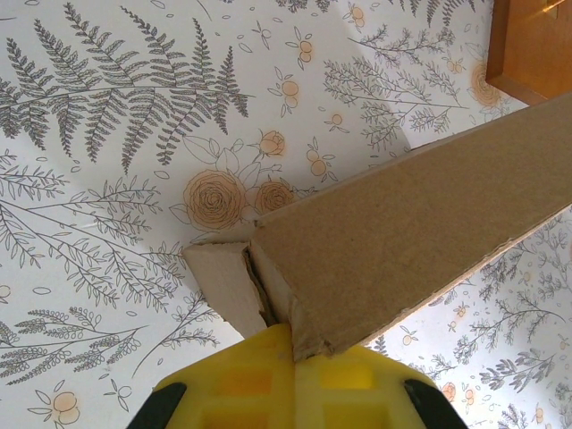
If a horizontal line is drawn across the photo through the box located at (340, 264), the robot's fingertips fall below it.
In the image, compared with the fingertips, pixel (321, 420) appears lower.
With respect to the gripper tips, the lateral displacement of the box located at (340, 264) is 10 mm to the right.
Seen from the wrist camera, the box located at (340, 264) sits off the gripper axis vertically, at 27 mm up.
